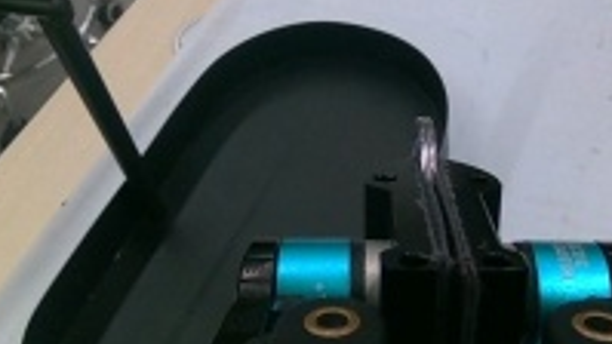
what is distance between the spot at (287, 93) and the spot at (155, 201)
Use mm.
109 mm

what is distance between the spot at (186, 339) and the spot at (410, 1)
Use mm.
271 mm

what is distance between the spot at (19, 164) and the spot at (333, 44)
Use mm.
215 mm

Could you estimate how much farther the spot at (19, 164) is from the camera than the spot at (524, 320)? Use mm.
364 mm

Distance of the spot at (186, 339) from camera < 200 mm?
No

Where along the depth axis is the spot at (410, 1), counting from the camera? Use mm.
460 mm

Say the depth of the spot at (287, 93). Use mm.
422 mm

